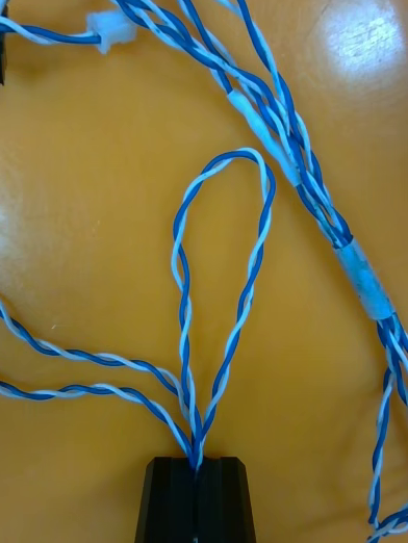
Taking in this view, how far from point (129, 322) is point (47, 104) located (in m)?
0.049

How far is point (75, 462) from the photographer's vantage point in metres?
0.100

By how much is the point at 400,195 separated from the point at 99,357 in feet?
0.250

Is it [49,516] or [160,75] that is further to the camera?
[49,516]

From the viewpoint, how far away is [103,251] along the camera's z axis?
0.089m

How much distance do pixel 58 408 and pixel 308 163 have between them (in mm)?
79

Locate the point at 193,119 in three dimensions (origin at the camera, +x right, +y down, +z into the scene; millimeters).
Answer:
(-2, -31, 84)

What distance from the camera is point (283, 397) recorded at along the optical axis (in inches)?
3.88

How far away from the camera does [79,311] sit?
91mm

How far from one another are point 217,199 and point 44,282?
0.042 metres

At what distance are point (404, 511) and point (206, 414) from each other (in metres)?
0.054

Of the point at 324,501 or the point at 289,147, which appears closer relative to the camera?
the point at 289,147

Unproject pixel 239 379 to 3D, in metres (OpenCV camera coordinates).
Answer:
(0.008, 0.025, 0.097)

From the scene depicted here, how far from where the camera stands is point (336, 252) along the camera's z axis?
8.7cm

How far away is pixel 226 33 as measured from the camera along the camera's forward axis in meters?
0.080

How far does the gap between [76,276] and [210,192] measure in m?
0.034

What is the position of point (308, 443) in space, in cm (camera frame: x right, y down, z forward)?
(2.6, 4.3, 10.2)

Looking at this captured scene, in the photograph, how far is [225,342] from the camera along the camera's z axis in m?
0.095

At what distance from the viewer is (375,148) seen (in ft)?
0.286

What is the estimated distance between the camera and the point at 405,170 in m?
0.089
